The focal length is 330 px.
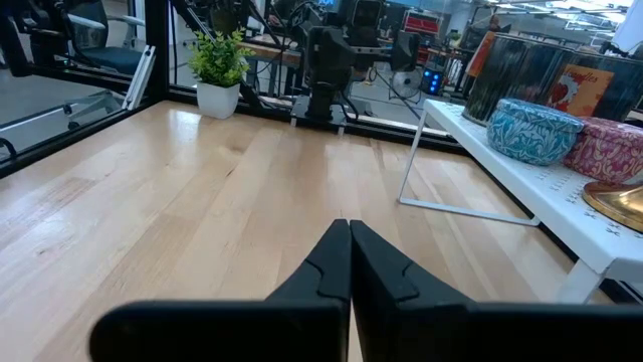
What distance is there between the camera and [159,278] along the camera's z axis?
0.912ft

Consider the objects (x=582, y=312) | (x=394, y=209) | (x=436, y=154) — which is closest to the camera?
(x=582, y=312)

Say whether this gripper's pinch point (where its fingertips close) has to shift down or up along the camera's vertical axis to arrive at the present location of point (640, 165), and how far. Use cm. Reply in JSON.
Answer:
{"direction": "up", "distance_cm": 2.9}

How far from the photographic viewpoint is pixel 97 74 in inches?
27.83

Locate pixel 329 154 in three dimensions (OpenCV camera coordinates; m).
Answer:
(0.016, -0.047, 0.602)

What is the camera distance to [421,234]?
1.371 ft

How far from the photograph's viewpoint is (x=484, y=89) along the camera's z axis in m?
0.342

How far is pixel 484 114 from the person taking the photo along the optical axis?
1.129 feet

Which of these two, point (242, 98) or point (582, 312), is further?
point (242, 98)

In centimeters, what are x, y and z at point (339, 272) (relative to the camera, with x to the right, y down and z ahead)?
(0.4, 2.0, 6.9)

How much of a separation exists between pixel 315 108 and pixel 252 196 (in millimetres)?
345

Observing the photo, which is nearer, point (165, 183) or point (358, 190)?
point (165, 183)

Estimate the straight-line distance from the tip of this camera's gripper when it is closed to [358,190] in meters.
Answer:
0.388

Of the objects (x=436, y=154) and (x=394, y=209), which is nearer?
(x=394, y=209)

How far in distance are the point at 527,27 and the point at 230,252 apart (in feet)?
12.946

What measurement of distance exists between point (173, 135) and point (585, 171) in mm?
552

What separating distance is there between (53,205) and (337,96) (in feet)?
1.748

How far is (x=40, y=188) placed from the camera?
1.176 ft

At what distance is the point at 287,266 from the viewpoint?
320 mm

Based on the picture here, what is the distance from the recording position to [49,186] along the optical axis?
0.363m

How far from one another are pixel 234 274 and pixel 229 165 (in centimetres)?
22.8

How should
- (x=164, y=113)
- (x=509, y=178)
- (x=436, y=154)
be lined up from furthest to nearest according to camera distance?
(x=436, y=154) > (x=164, y=113) > (x=509, y=178)

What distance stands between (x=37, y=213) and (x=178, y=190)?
13.5 cm

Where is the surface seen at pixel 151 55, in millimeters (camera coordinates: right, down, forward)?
(-344, -251, 656)

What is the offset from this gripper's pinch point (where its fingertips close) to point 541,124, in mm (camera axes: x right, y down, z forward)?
(150, -59, 125)

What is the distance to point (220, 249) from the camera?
32.4 centimetres

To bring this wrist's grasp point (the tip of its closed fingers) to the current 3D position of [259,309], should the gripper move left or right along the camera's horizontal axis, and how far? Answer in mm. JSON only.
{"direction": "left", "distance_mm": 17}
